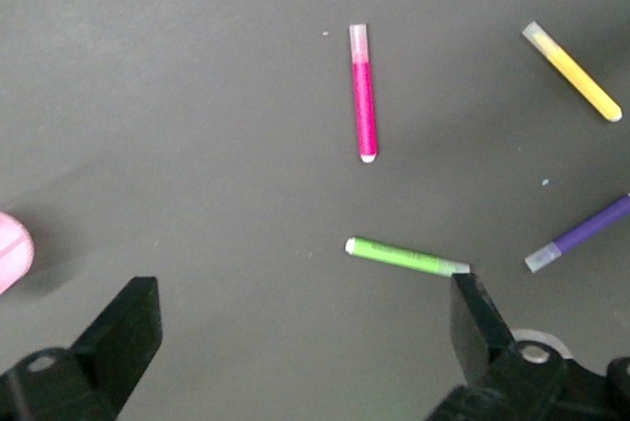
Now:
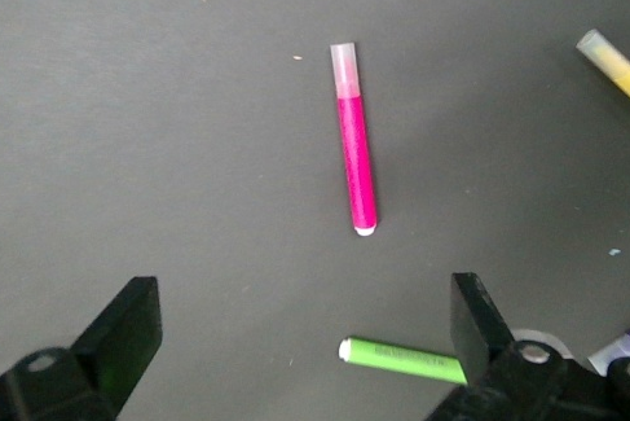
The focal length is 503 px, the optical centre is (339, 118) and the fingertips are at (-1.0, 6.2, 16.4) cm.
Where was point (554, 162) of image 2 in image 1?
[504, 116]
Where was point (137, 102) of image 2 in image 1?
[209, 62]
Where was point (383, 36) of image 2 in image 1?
[387, 20]
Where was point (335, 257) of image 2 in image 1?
[346, 177]
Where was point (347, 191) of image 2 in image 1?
[356, 130]
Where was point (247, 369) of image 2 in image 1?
[278, 259]
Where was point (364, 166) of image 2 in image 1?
[369, 113]
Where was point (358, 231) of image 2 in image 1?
[363, 159]
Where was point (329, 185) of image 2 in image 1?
[344, 124]
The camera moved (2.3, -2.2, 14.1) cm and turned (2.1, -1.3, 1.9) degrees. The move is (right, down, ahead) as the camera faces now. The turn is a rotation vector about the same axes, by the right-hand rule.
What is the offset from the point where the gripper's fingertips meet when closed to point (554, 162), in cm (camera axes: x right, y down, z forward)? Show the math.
Same point in image 1: (504, 116)
Lens distortion: small
Corrected for the turn = (504, 116) rotated by (-2.1, 1.3, -1.9) degrees = (517, 129)
Shift in x = 517 - 554 = -37 px
Pixels from centre = 517 - 339 = 178 px
Depth = (focal length · move right - pixels from centre · move ahead) / shift = (503 · 2.3 - 178 · 14.1) / (-37) = (1156.9 - 2509.8) / (-37) = -1352.9 / (-37) = 36.6 cm
Right of the camera = (x - centre x) · depth / focal length = (554 - 339) · 36.6 / 503 = 15.6 cm
Down from the camera = (y - centre y) · depth / focal length = (162 - 118) · 36.6 / 503 = 3.2 cm
Offset = (right, down, depth) - fingertips = (15.6, 3.2, 36.6) - (-1.0, 6.2, 16.4) = (16.6, -3.0, 20.2) cm
If I closed now, would that point be between the fingertips? no
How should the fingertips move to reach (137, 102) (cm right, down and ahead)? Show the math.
Same point in image 1: (209, 62)
Lens distortion: small
Corrected for the turn = (209, 62) rotated by (-2.1, 1.3, -1.9) degrees = (220, 85)
Shift in x = 220 - 137 = 83 px
Pixels from centre = 220 - 339 = -119 px
Depth = (focal length · move right - pixels from centre · move ahead) / shift = (503 · 2.3 - (-119) · 14.1) / 83 = (1156.9 - (-1677.9)) / 83 = 2834.8 / 83 = 34.2 cm
Right of the camera = (x - centre x) · depth / focal length = (137 - 339) · 34.2 / 503 = -13.7 cm
Down from the camera = (y - centre y) · depth / focal length = (102 - 118) · 34.2 / 503 = -1.1 cm
Offset = (right, down, depth) - fingertips = (-13.7, -1.1, 34.2) - (-1.0, 6.2, 16.4) = (-12.7, -7.3, 17.8) cm
If I closed now, would that point be between the fingertips? no
